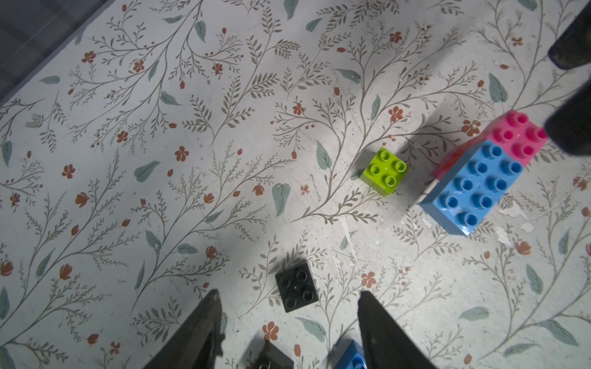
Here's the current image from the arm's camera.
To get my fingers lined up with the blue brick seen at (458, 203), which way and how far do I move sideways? 4.5 in right
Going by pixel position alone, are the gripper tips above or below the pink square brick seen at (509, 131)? Below
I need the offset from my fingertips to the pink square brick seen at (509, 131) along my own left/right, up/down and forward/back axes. 6.1 in right / 2.1 in up / 3.5 in forward
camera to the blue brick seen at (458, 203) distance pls About 5.6 in
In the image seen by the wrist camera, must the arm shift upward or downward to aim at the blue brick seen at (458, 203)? Up
